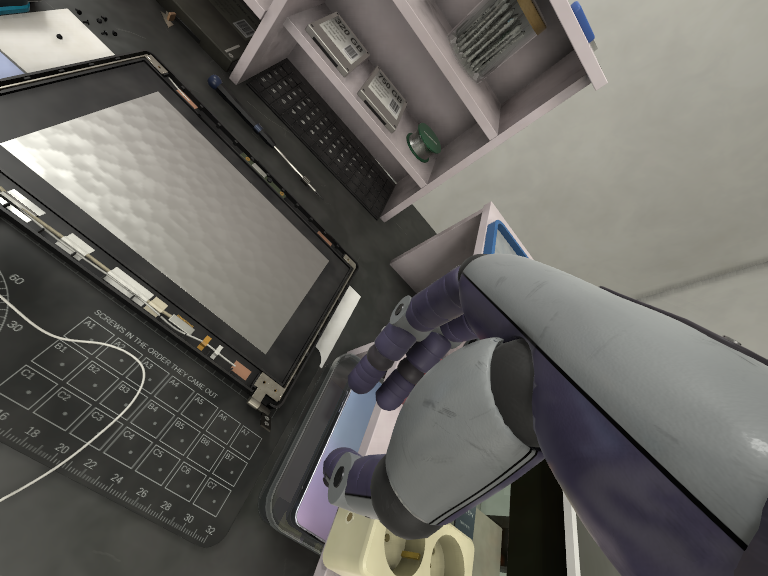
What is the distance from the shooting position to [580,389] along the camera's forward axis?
0.199 ft

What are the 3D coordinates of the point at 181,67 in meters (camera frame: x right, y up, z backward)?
(-0.239, 0.260, -0.413)

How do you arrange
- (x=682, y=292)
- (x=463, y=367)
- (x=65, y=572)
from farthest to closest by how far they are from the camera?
1. (x=682, y=292)
2. (x=65, y=572)
3. (x=463, y=367)

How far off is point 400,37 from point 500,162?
1102 millimetres

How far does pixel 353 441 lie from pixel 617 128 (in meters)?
1.484

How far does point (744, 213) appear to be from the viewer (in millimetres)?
1339

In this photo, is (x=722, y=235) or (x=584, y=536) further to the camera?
(x=722, y=235)

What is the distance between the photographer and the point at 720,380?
0.050 meters

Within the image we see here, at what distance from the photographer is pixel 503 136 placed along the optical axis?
45.0cm

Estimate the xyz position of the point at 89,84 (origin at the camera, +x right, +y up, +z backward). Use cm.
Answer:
(-27.5, 19.0, -32.7)

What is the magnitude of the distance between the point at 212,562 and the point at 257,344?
0.174 m

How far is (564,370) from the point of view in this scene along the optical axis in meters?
0.065

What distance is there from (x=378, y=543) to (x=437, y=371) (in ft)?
0.591

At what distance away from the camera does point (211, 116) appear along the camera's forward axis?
41.0 centimetres

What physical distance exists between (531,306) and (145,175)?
0.378 meters

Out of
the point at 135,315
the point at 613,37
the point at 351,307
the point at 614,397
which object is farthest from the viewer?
the point at 613,37

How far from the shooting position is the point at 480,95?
460 mm

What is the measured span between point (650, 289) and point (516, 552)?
182.5cm

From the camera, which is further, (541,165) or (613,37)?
(541,165)

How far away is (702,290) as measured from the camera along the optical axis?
152.3 centimetres

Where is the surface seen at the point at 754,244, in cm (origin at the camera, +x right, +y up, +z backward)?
(147.8, 17.4, -139.8)

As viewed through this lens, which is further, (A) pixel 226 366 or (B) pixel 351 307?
(B) pixel 351 307

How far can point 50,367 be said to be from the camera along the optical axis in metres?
0.242
